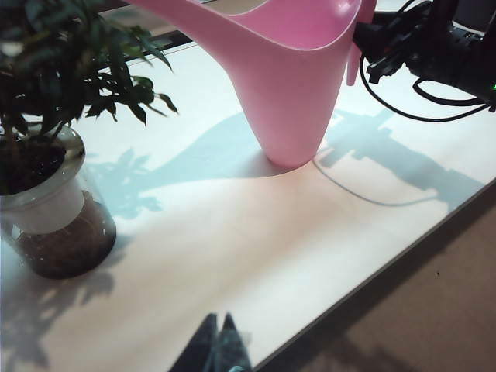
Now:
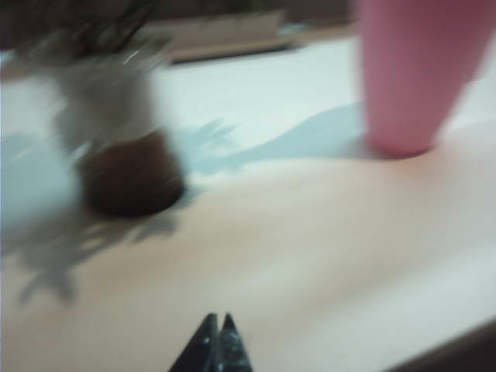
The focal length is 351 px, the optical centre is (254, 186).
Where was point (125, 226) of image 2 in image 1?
[73, 288]
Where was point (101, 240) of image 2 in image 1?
[54, 309]
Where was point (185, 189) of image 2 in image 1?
[116, 239]
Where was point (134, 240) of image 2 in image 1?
[82, 302]
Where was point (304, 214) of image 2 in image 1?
[216, 247]
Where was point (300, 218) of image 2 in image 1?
[213, 251]
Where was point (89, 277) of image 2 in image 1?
[56, 343]
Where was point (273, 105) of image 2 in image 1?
[180, 120]
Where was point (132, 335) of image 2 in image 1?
out of view
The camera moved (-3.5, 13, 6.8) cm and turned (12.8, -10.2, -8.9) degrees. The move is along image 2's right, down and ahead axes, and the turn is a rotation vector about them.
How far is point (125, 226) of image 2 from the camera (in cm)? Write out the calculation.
Match in image 1: (73, 288)
Lens distortion: small
With the camera's turn undone = (73, 288) rotated by (-12.8, 10.2, 8.9) degrees = (116, 342)
Parallax in y = 342 - 226 = 116 px
Pixels from centre = 342 - 186 = 156 px
Depth = (focal length * move down - pixels from centre * move ahead) / parallax = (351 * 13 - 156 * 6.8) / 116 = (4563 - 1060.8) / 116 = 3502.2 / 116 = 30.2 cm
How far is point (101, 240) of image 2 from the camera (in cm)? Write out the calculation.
Match in image 1: (54, 309)
Lens distortion: small
With the camera's turn undone = (54, 309) rotated by (-12.8, 10.2, 8.9) degrees = (93, 360)
Parallax in y = 360 - 240 = 120 px
Pixels from centre = 360 - 186 = 174 px
Depth = (focal length * move down - pixels from centre * move ahead) / parallax = (351 * 13 - 174 * 6.8) / 120 = (4563 - 1183.2) / 120 = 3379.8 / 120 = 28.2 cm
